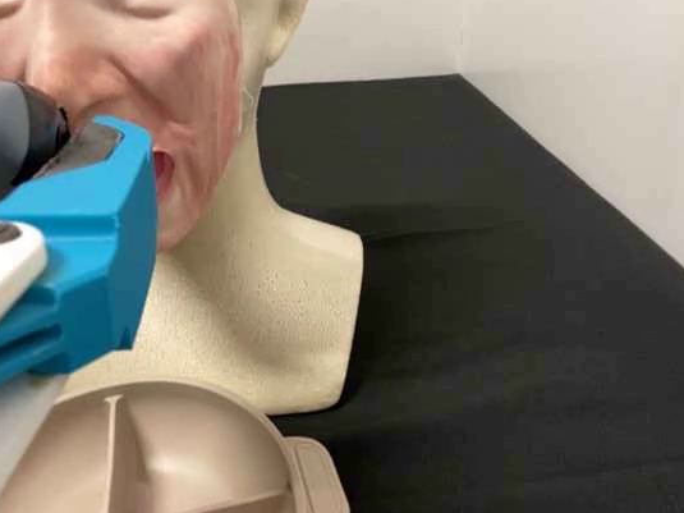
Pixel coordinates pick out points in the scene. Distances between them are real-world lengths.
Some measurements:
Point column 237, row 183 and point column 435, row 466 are 0.19 m apart.
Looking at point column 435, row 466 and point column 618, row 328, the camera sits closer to point column 435, row 466.
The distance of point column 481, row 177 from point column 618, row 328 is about 0.24 m.
